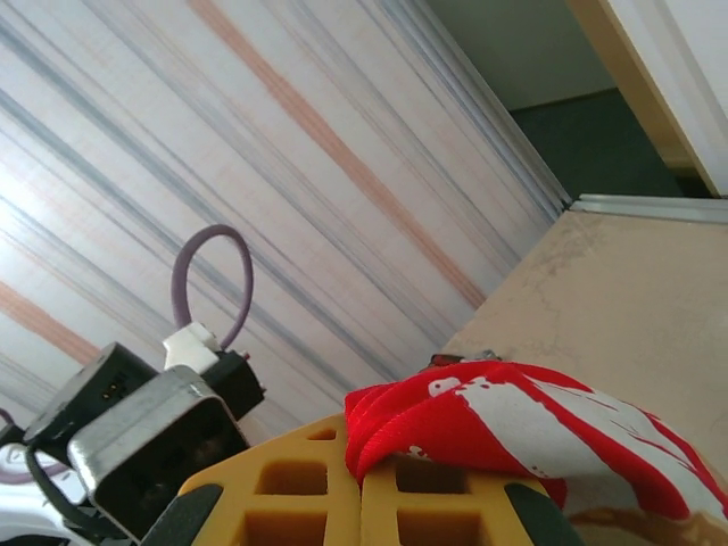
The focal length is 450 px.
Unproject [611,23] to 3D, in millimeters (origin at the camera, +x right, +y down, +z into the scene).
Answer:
(328, -324, 582)

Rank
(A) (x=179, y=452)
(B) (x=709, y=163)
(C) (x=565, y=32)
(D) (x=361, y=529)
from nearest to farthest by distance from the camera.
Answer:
(D) (x=361, y=529) < (A) (x=179, y=452) < (B) (x=709, y=163) < (C) (x=565, y=32)

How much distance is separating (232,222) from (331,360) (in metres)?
0.306

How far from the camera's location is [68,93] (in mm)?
641

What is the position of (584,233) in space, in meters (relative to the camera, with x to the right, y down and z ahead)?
(0.376, -0.062, 0.752)

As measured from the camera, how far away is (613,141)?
2.321 m

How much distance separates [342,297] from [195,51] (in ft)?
1.516

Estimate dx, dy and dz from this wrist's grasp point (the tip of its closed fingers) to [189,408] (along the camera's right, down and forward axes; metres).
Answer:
(-0.056, 0.011, 0.050)

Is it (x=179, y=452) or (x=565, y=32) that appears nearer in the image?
(x=179, y=452)

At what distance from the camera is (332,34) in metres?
0.723

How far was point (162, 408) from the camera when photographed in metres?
0.147

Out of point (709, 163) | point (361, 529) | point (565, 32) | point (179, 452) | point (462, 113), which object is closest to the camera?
point (361, 529)

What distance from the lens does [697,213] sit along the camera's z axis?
2.011 feet

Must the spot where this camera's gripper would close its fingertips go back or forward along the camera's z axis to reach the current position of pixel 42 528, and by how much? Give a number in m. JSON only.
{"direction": "forward", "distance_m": 0.221}

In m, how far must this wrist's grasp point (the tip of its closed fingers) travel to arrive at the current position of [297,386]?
0.761

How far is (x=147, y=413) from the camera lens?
0.148 metres

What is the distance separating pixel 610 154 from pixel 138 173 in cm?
228.8

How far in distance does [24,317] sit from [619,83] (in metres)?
0.959

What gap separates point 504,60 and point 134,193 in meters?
3.133

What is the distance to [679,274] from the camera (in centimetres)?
56.3

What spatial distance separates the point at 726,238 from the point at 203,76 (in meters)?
0.755

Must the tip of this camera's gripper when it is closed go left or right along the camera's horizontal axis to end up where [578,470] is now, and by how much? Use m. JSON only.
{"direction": "right", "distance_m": 0.032}

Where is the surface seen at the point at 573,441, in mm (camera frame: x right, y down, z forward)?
(32, 26, 66)

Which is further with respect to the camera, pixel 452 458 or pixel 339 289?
pixel 339 289

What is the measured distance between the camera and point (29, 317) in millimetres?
688

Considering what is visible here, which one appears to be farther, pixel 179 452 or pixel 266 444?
pixel 179 452

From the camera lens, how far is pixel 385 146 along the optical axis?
78.4 cm
